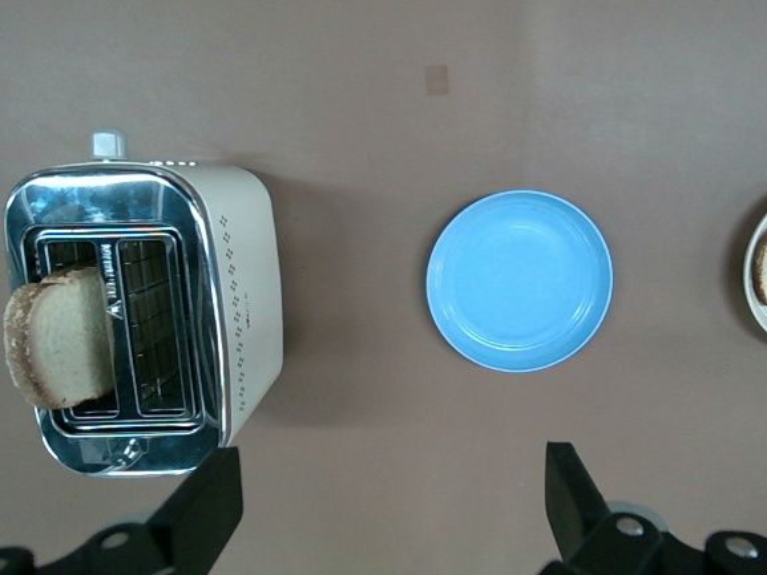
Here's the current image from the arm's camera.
- Compared with the toaster near x=176, y=233, which side is the plate near x=519, y=279 on in the image, left or right?
(a) right (b) left
- a
- If the plate near x=519, y=279 stays put, does the bread slice near x=57, y=329 need a nudge closer to the camera or farther from the camera to meet it?
(a) farther (b) closer
- a
- For the bread slice near x=57, y=329 to end up at the plate near x=519, y=279, does it shift right or left?
(a) right (b) left
- a
